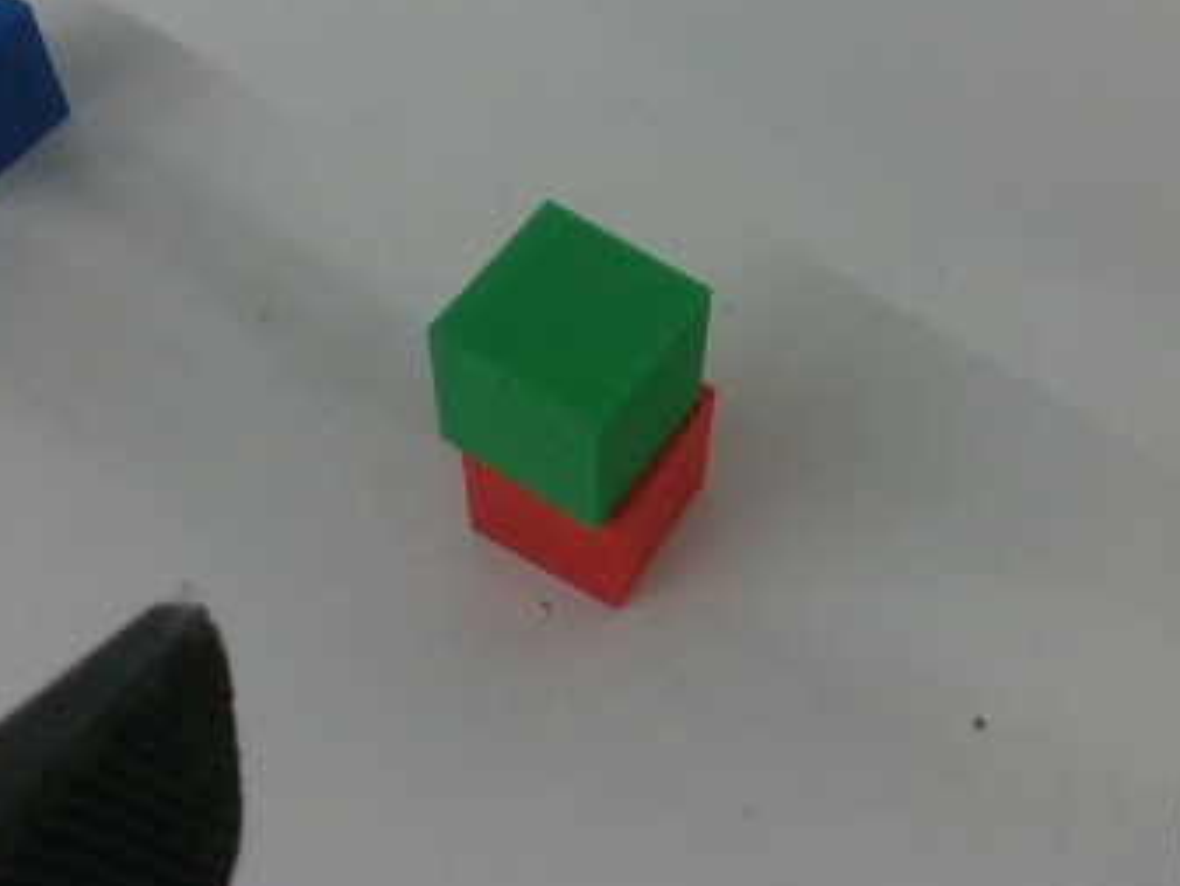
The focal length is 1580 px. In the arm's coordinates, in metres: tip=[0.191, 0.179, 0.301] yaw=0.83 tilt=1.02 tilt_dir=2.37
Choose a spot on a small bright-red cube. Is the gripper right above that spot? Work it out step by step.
Small bright-red cube: pixel (597, 555)
Where the gripper would land: below the image
Gap right in the image: about -0.003 m
Gap up in the image: about 0.162 m
Image right, in the arm's axes = (cos(yaw), sin(yaw)) = (cos(0.83), sin(0.83)) = (0.675, 0.738)
Image up, in the arm's axes = (-sin(yaw), cos(yaw)) = (-0.738, 0.675)
Move = gap right * image right + gap up * image up = -0.003 * (0.675, 0.738) + 0.162 * (-0.738, 0.675) = (-0.122, 0.107) m
New position = tip + move = (0.191, 0.179) + (-0.122, 0.107) = (0.069, 0.286) m
Distance to move = sqrt((-0.122)^2 + 0.107^2) = 0.162 m
Lined up (within 0.02 m)? 0.162 >= 0.02, so no
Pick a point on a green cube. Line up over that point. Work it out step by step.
Green cube: pixel (572, 330)
Where the gripper would land: below the image
Gap right in the image: about -0.013 m
Gap up in the image: about 0.180 m
Image right, in the arm's axes = (cos(yaw), sin(yaw)) = (cos(0.83), sin(0.83)) = (0.675, 0.738)
Image up, in the arm's axes = (-sin(yaw), cos(yaw)) = (-0.738, 0.675)
Move = gap right * image right + gap up * image up = -0.013 * (0.675, 0.738) + 0.180 * (-0.738, 0.675) = (-0.142, 0.112) m
New position = tip + move = (0.191, 0.179) + (-0.142, 0.112) = (0.049, 0.291) m
Distance to move = sqrt((-0.142)^2 + 0.112^2) = 0.181 m
Lined up before moving (within 0.02 m)? 0.181 >= 0.02, so no
